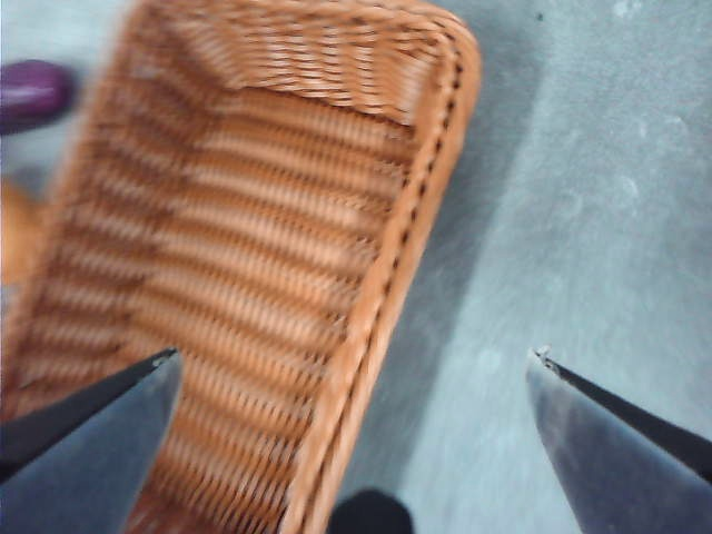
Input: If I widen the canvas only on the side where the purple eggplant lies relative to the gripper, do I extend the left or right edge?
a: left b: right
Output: a: left
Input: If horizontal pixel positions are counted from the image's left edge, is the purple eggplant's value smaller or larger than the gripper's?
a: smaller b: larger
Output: a: smaller
